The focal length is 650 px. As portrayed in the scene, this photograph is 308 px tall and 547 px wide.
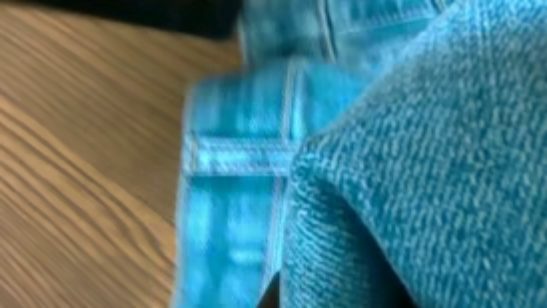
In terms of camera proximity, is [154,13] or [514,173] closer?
[514,173]

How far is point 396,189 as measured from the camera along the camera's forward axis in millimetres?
71

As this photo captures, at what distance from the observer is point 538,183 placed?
0.068 m

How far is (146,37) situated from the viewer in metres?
0.336

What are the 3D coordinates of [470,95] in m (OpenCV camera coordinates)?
(0.022, -0.007, 0.071)

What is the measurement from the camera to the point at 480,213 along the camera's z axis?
0.228ft

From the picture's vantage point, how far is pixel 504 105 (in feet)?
0.229

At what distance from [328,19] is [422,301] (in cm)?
20.4

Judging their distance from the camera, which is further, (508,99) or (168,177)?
(168,177)

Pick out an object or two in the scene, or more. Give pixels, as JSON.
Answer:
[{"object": "waistband", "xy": [298, 45]}]

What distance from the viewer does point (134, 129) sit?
1.063ft

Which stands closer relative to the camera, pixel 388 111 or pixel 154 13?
pixel 388 111

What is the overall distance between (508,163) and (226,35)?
0.129 meters

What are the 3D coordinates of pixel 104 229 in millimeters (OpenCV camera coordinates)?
(-77, 34, 316)

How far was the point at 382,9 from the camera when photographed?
10.06 inches

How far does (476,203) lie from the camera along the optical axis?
2.74 inches

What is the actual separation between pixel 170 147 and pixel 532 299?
25.7 cm
